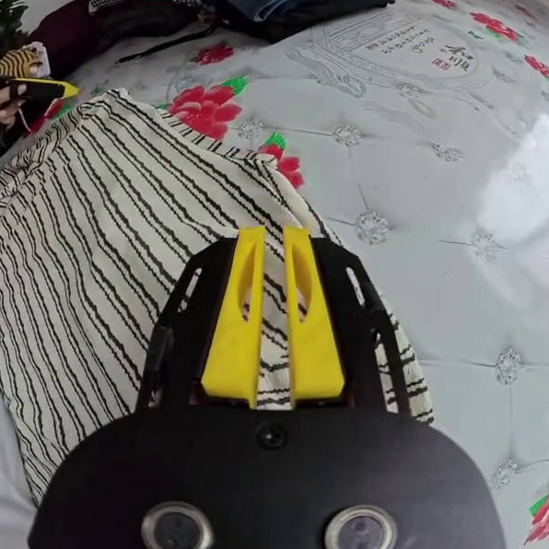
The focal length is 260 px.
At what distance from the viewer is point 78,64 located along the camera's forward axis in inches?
22.33

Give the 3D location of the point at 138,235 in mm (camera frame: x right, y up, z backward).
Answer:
(-169, 45, -294)

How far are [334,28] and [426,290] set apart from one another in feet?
1.993

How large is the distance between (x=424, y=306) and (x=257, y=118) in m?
0.357

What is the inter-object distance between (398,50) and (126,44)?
84.9cm

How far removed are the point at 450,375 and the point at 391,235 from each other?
17.2cm

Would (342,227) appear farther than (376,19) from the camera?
No

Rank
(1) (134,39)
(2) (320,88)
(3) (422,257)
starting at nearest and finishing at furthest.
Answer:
(3) (422,257) → (2) (320,88) → (1) (134,39)

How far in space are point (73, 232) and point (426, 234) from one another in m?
0.485

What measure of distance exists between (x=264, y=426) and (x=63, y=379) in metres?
0.383

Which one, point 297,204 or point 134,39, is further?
point 134,39

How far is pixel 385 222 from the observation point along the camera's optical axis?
0.290m

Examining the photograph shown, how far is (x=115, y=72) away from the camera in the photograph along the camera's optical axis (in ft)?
1.658

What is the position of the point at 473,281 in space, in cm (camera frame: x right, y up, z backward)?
(23.3, -1.6, -25.5)

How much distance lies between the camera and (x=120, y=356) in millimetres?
260

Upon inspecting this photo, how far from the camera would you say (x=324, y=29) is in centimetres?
42.2

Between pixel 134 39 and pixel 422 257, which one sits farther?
pixel 134 39

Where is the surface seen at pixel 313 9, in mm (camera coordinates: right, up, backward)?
(99, 585, -383)

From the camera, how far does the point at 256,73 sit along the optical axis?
1.308 ft

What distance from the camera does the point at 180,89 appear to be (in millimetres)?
420

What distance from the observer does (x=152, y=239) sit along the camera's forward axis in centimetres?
29.0

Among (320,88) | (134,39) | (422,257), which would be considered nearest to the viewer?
(422,257)

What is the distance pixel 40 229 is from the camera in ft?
1.112
